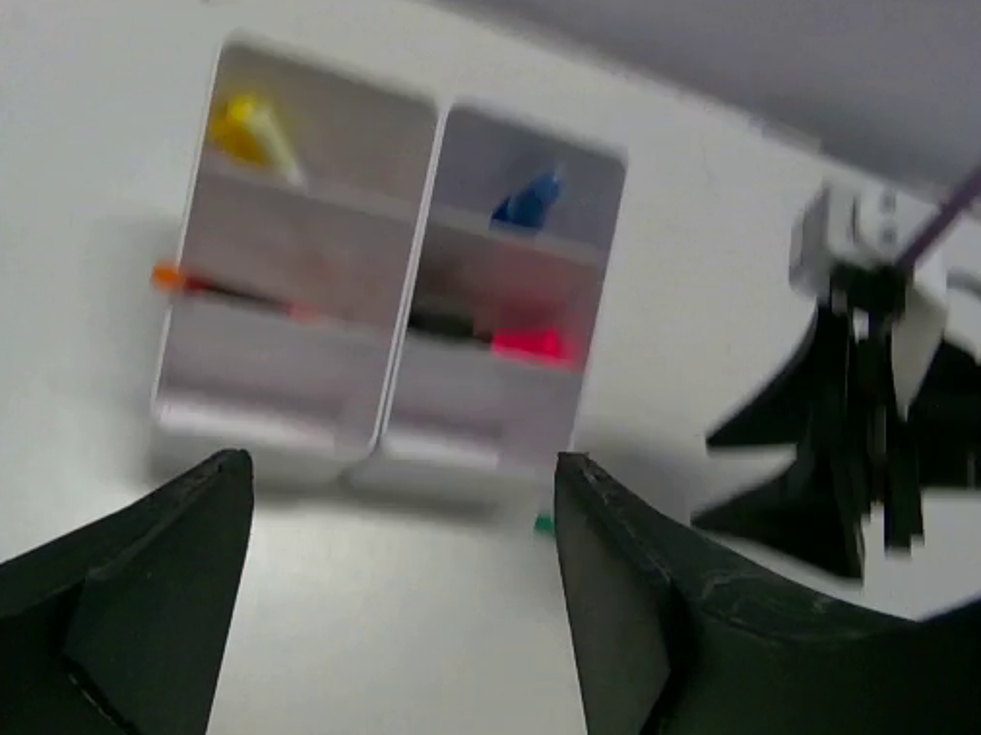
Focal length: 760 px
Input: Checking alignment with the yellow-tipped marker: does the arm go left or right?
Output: Left!
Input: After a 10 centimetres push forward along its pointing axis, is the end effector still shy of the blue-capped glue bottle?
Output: Yes
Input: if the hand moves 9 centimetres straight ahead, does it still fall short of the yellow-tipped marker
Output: Yes
